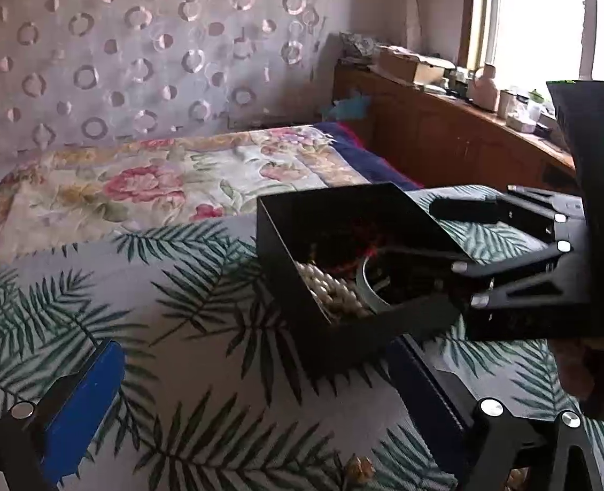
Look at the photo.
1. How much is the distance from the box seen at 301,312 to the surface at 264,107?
The surface at 264,107 lies at a distance from the box seen at 301,312 of about 2057 mm.
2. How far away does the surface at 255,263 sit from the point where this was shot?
The photo places the surface at 255,263 at a depth of 273 mm.
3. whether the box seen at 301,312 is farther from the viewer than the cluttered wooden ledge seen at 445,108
no
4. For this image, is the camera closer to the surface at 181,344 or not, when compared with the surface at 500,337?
no
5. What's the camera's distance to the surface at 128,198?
The surface at 128,198 lies at roughly 850 mm from the camera.
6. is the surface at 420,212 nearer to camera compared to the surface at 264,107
yes
